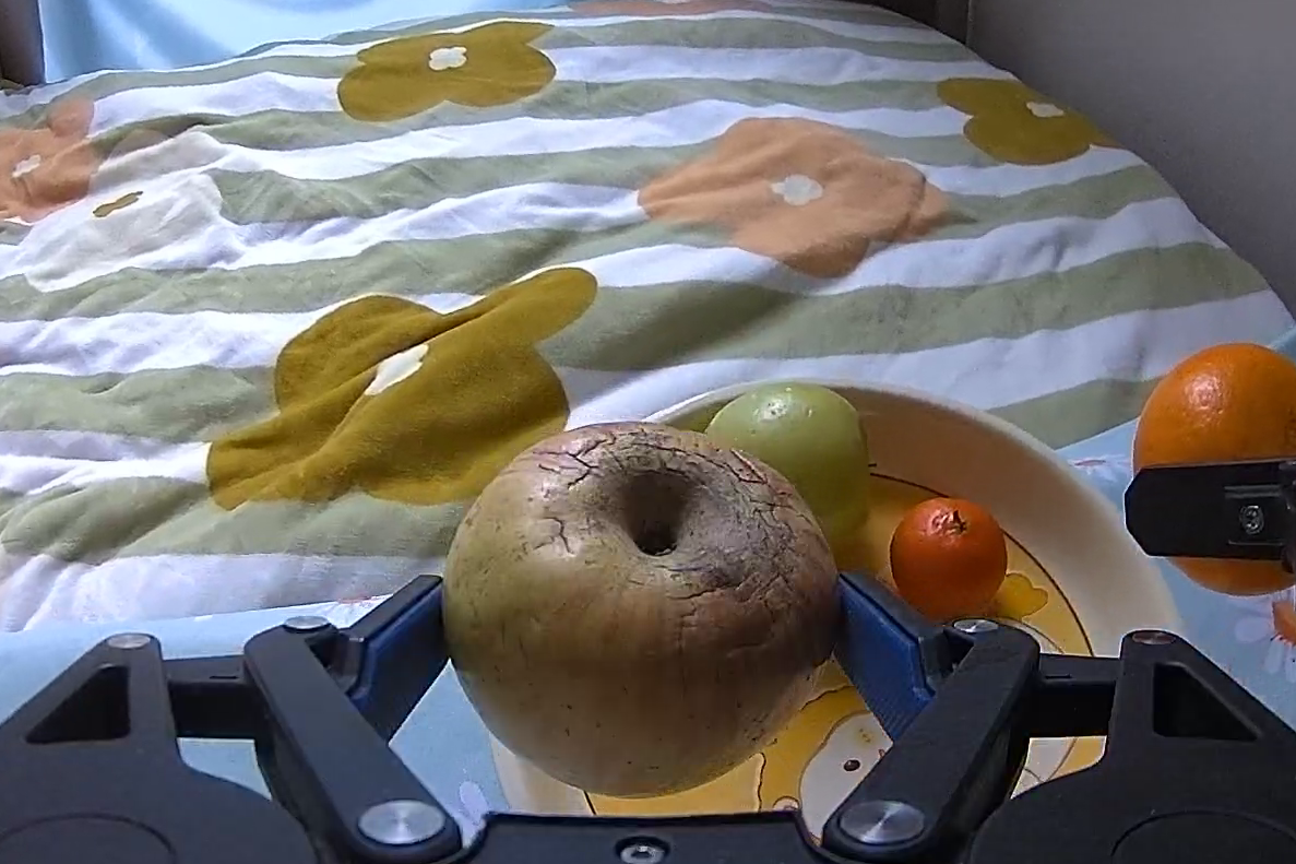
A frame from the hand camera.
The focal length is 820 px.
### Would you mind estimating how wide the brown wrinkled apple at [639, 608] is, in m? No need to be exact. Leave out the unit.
0.06

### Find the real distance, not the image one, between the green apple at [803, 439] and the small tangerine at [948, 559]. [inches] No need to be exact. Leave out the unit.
2

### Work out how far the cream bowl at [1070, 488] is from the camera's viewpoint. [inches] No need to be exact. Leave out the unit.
9

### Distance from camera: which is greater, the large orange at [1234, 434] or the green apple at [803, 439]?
green apple

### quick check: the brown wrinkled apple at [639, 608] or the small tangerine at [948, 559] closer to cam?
brown wrinkled apple

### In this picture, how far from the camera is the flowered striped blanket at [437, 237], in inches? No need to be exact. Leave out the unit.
28

